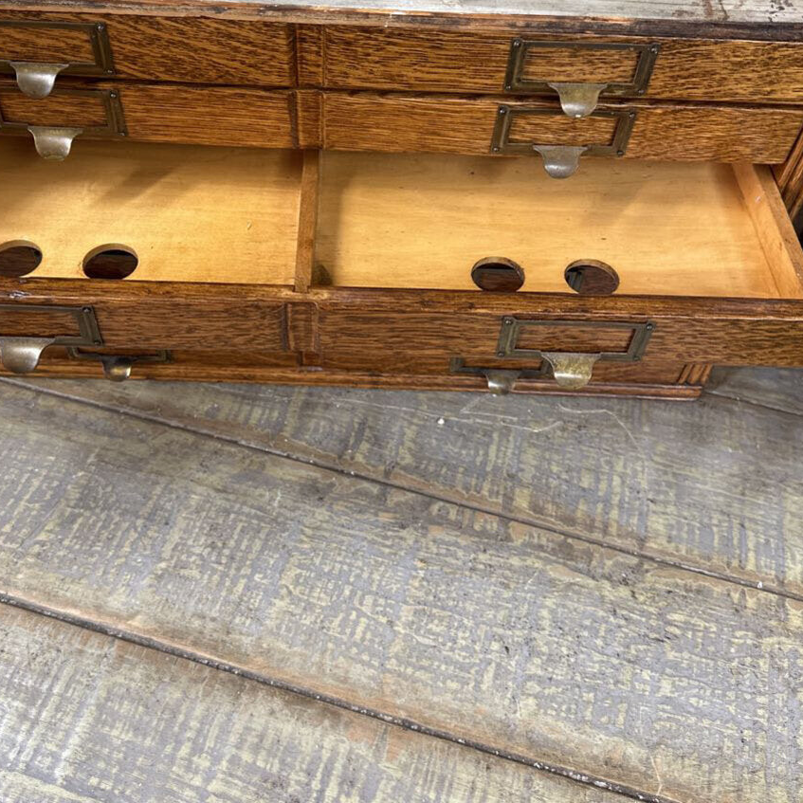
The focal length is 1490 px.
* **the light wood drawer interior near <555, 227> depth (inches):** 31
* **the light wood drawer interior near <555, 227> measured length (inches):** 10
